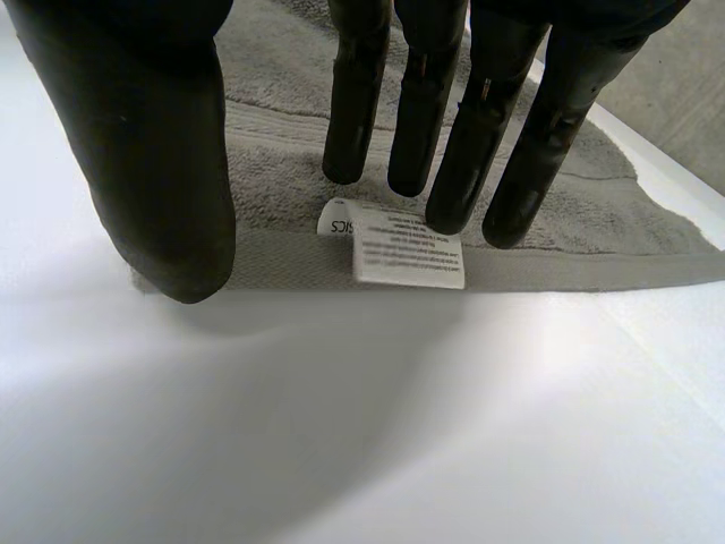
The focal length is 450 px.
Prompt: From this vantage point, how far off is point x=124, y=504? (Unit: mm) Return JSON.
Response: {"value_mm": 88}

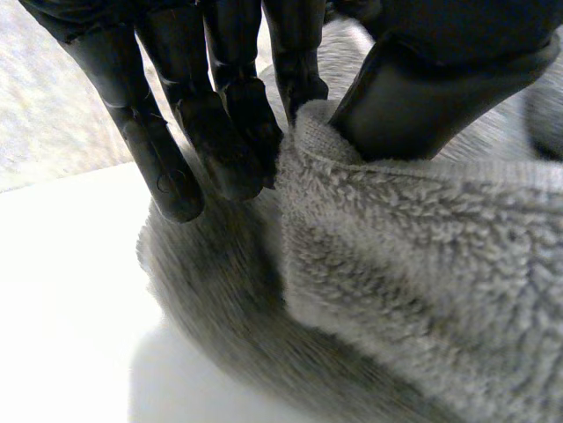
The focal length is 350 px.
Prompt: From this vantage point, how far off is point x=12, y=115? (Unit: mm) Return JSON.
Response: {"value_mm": 553}

